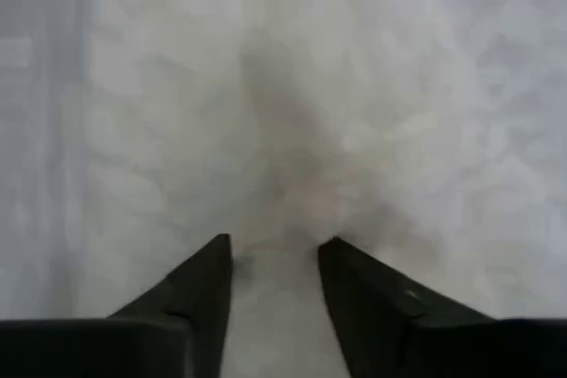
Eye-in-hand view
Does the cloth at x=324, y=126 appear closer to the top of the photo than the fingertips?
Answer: yes
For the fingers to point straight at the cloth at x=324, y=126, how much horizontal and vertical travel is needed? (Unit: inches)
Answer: right by 0.8; up by 1.4
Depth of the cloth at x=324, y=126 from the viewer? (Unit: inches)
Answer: 5.0
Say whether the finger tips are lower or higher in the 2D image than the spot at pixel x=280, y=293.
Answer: higher
